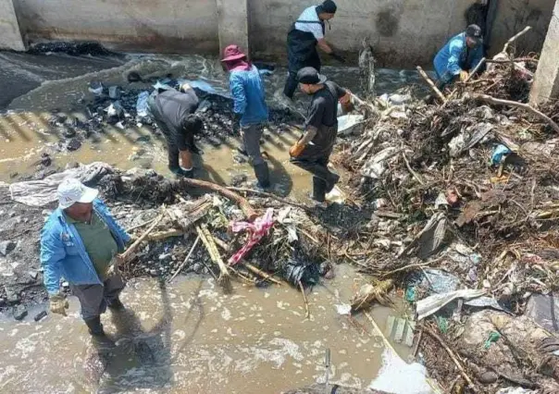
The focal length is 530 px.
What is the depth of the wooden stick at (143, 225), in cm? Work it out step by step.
Edges: (126, 231), (156, 218)
Real span ~ 38.5 cm
Span in pixels = sqrt((156 - 126)**2 + (231 - 218)**2) = 33 px
Depth = focal length * real span / span in pixels = 530 * 38.5 / 33 = 618.3 cm
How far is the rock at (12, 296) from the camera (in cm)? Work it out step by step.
Edges: (11, 287), (11, 305)
Real span ~ 19.2 cm
Span in pixels = 305 - 287 = 18 px
Depth = focal length * real span / span in pixels = 530 * 19.2 / 18 = 565.3 cm
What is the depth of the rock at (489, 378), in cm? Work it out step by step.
Edges: (478, 377), (498, 377)
Real span ~ 18.1 cm
Span in pixels = 498 - 478 = 20 px
Depth = focal length * real span / span in pixels = 530 * 18.1 / 20 = 479.6 cm
